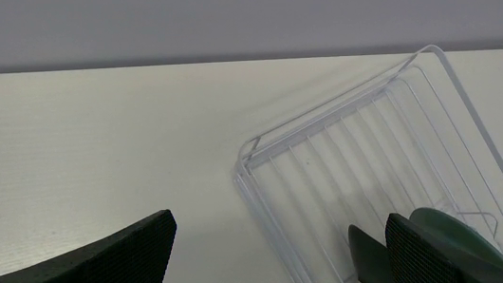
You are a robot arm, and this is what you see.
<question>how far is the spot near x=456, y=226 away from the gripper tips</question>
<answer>~274 mm</answer>
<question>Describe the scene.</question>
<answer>A pale, slatted rack sits on a light tabletop, with a smooth dark green rounded object at its lower right. Black gripper fingers reach in from the bottom edge, and a plain grey strip runs along the top.</answer>
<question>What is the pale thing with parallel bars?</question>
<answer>It is a rack that looks like a dish rack.</answer>
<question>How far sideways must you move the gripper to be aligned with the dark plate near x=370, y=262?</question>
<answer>82 mm to the right</answer>
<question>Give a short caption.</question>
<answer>Robot gripper over a tabletop rack</answer>
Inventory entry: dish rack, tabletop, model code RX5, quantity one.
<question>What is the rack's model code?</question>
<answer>The rack's model code is RX5.</answer>
